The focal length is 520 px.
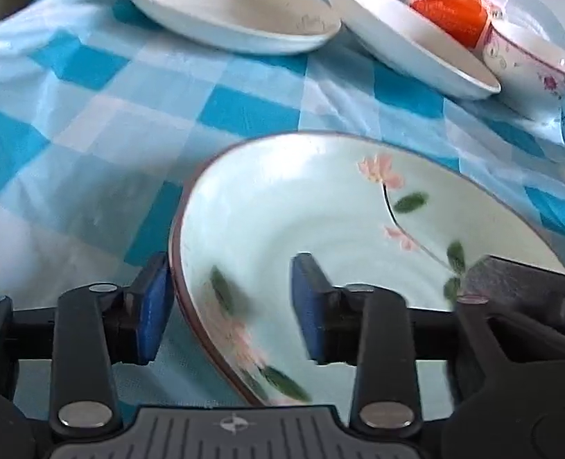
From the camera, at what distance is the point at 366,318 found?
0.093 m

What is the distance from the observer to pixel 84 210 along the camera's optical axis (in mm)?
190

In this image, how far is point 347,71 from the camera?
0.377m

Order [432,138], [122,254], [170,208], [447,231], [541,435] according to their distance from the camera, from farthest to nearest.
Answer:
[432,138] > [447,231] > [170,208] > [122,254] > [541,435]

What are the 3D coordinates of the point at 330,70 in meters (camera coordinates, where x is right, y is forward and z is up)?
(0.036, 0.367, 0.116)

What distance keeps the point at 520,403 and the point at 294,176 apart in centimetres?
16.4

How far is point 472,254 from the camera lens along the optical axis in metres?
0.226

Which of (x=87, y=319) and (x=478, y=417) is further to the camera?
(x=87, y=319)

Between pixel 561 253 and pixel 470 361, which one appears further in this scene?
pixel 561 253

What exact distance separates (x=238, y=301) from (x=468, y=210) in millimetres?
128

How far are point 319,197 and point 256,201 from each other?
0.110 feet

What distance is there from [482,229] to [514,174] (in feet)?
0.412

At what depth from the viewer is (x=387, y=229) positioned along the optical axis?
8.87 inches

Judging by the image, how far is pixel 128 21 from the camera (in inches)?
13.00

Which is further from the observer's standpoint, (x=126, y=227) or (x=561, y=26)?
(x=561, y=26)

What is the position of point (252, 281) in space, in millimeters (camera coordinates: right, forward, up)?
(-10, 176, -18)

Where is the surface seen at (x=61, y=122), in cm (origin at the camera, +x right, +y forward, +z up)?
(-10.5, 22.5, 4.9)

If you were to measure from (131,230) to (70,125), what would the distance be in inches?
2.90

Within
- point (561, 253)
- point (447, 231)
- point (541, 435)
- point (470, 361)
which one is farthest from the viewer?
point (561, 253)

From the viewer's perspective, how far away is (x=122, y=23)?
325mm

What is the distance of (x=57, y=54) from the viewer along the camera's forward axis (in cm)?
26.6

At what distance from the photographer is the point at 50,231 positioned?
0.576ft

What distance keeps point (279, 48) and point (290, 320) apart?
22.1cm
